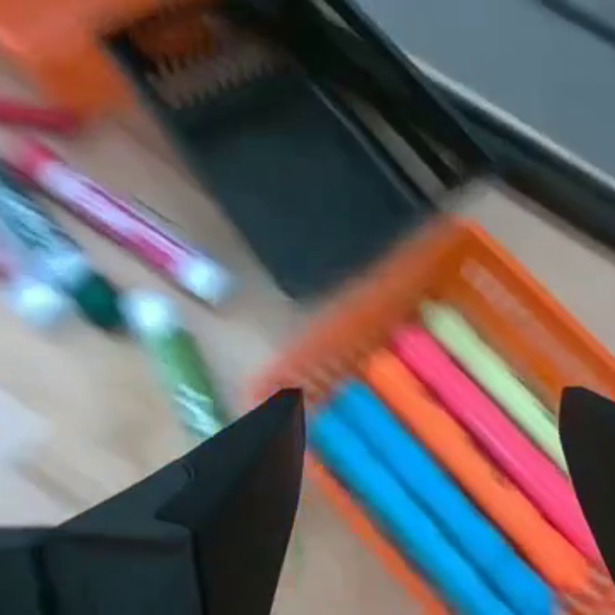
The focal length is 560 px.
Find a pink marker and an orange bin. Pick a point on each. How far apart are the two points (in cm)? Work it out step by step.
Pink marker: at (117, 219), depth ≈ 24.6 cm
Orange bin: at (451, 267), depth ≈ 23.6 cm
Offset across the image ≈ 14.9 cm
Depth offset = 24.6 − 23.6 = 1.0 cm
Straight-line distance = √(offset across the image² + depth offset²) = √(14.9² + 1.0²) = 14.9 cm
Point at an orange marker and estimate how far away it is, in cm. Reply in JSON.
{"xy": [535, 537], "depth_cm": 21.7}
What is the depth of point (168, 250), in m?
0.24
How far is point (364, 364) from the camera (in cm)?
23.4
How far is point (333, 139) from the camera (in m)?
0.30
